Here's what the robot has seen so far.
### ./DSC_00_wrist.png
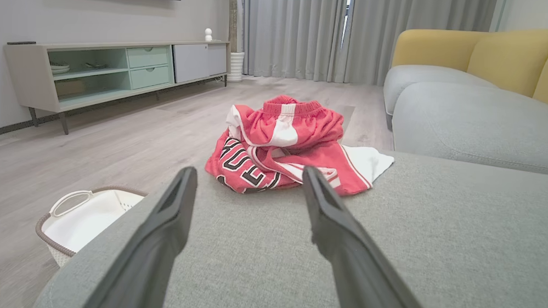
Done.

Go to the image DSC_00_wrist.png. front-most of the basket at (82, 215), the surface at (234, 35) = The basket at (82, 215).
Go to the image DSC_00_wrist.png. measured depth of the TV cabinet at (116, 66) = 71.1 in.
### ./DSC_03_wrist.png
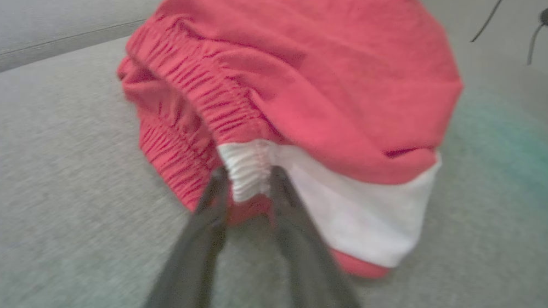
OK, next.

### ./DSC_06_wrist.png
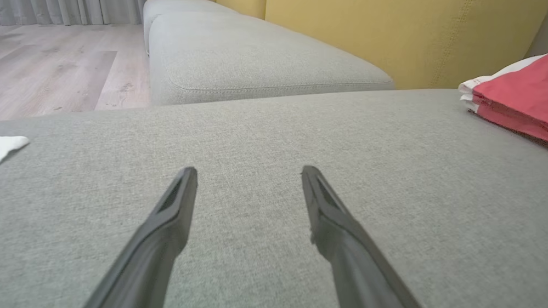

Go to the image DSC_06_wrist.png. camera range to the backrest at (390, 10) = 28.4 in.
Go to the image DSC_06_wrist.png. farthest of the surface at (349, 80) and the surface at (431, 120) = The surface at (349, 80).
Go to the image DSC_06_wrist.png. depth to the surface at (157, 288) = 2.5 in.
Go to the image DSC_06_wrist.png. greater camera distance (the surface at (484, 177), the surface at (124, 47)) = The surface at (124, 47).
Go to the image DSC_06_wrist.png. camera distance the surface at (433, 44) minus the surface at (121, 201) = 19.1 in.
